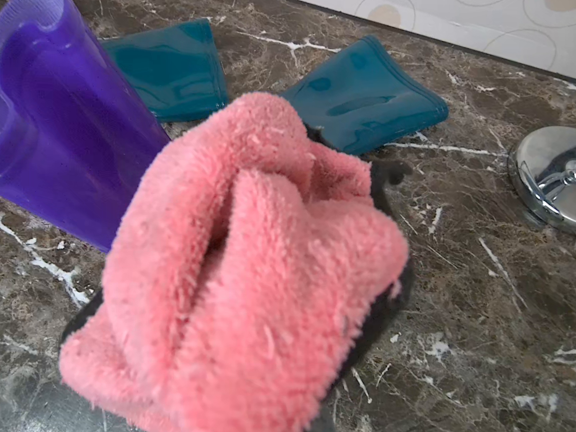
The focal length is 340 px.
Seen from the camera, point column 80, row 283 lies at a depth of 378 mm.
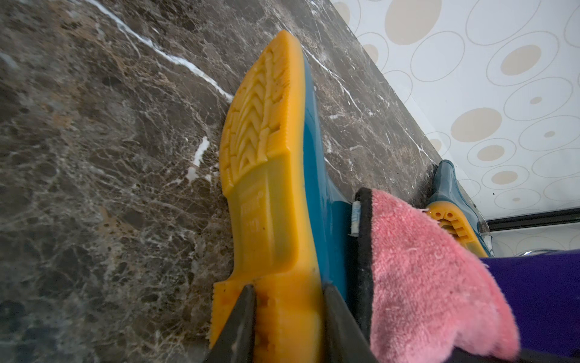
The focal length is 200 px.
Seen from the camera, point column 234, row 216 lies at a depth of 126 mm.
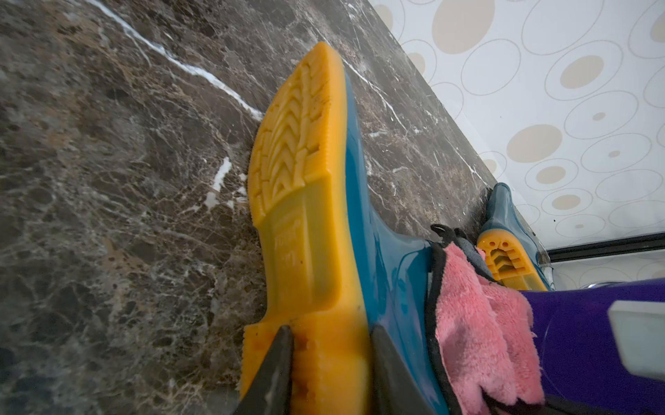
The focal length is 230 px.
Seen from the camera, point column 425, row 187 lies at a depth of 345 mm.
